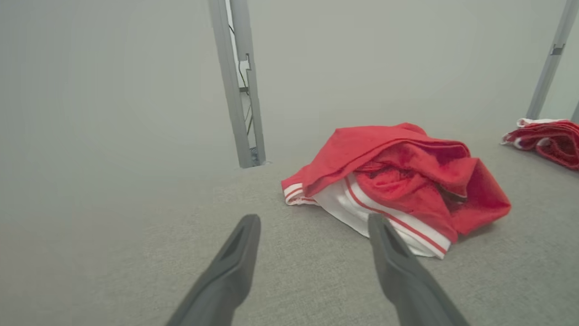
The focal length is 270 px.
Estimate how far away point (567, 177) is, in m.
0.355
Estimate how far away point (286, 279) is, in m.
0.220
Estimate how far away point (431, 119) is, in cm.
82.6
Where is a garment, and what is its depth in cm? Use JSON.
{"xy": [401, 175], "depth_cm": 24.5}
